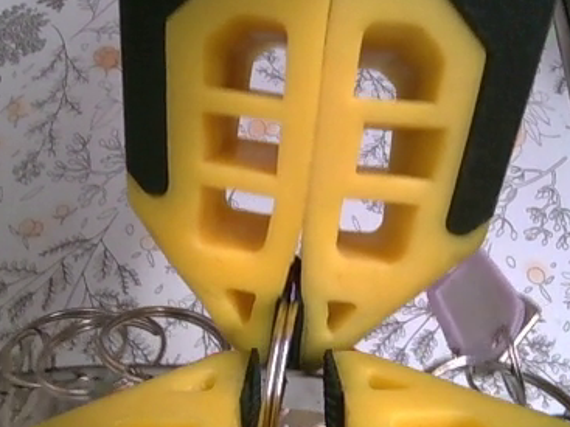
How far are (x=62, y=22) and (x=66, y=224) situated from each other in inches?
6.50

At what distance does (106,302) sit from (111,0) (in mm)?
230

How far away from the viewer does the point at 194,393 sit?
0.255 ft

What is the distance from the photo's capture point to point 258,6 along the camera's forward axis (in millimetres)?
72

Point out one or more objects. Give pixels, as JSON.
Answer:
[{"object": "violet-blue tag", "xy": [479, 312]}, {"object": "keyring", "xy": [277, 370]}]

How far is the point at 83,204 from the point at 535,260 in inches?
9.67

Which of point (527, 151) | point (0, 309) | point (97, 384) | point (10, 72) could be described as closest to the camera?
point (97, 384)

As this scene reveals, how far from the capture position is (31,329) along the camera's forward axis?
0.999 ft

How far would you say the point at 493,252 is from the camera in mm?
319

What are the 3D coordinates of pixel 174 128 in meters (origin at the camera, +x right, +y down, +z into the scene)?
(-0.015, -0.012, 0.080)

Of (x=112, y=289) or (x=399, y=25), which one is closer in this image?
(x=399, y=25)

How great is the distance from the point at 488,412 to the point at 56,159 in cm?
32.9

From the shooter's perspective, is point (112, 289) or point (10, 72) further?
point (10, 72)

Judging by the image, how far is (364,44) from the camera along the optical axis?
0.08 metres

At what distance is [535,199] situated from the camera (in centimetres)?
33.4

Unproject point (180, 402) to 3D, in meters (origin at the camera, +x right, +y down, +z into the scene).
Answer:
(-0.013, 0.023, 0.076)

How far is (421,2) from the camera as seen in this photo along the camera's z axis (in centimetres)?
7.0

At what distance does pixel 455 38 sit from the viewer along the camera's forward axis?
0.07 m
